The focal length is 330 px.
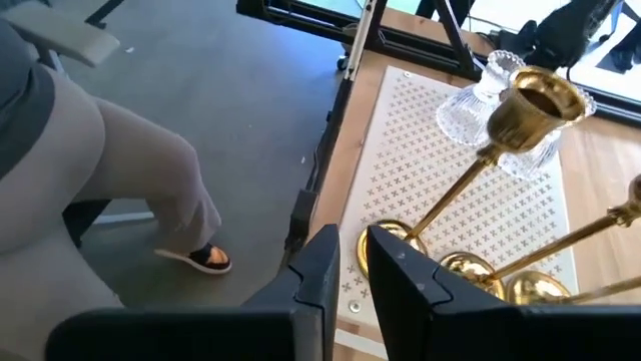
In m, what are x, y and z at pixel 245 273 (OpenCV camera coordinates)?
(-0.301, 0.342, 1.211)

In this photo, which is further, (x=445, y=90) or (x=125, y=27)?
(x=125, y=27)

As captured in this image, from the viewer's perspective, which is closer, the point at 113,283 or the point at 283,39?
the point at 113,283

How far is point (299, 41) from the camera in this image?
6.413 feet

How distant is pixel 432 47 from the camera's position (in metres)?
0.692

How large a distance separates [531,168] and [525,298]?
0.156 m

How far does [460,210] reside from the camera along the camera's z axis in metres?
0.330

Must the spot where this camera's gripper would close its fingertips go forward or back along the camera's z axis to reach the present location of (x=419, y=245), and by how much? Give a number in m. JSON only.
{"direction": "forward", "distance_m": 0.179}

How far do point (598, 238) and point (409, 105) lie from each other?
41.0 cm

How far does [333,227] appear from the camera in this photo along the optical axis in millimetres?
102

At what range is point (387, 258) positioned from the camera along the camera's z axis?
81 millimetres

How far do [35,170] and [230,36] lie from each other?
1.739 metres

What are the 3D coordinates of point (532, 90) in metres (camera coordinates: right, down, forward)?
(0.088, -0.039, 0.138)

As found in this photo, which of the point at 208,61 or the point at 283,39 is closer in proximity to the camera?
the point at 208,61

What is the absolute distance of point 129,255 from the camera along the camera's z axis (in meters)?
1.185

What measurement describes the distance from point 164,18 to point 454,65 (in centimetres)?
187.5

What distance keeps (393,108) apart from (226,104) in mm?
1388

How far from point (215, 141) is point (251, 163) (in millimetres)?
206

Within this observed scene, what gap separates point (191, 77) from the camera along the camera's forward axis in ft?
5.519

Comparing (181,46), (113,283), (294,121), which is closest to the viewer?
(113,283)

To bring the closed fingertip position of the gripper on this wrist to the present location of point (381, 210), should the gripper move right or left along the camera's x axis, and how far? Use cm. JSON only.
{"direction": "right", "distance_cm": 4.2}

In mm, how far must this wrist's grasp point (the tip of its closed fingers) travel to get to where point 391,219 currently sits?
207

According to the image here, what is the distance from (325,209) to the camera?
480 millimetres

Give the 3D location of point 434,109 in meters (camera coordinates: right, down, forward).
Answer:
(0.133, -0.089, 0.400)

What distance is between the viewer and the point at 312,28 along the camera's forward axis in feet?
2.248

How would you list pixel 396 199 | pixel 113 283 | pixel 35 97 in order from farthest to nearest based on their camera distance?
pixel 113 283, pixel 35 97, pixel 396 199

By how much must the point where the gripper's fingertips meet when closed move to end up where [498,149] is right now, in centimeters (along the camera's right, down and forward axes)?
(7.7, -3.5, 5.6)
